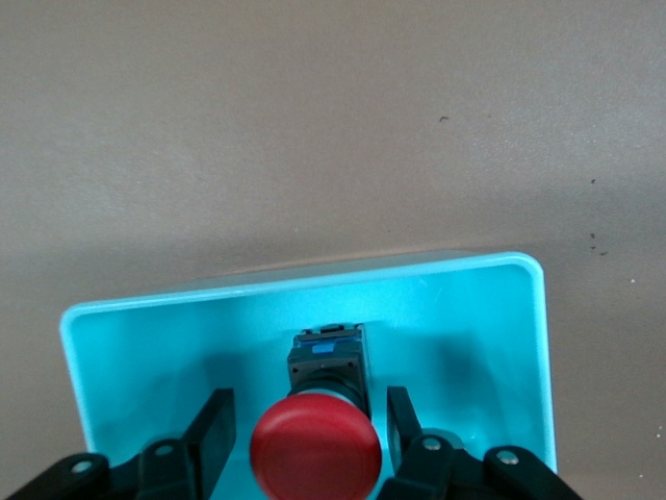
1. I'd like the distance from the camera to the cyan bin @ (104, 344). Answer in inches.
About 5.3in from the camera.
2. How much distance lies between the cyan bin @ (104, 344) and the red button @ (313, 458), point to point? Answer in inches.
My estimate is 3.1in.
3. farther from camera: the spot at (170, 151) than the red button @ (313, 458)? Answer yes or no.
yes
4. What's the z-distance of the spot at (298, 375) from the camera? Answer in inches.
It's about 6.0in away.
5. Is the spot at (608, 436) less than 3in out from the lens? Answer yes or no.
no
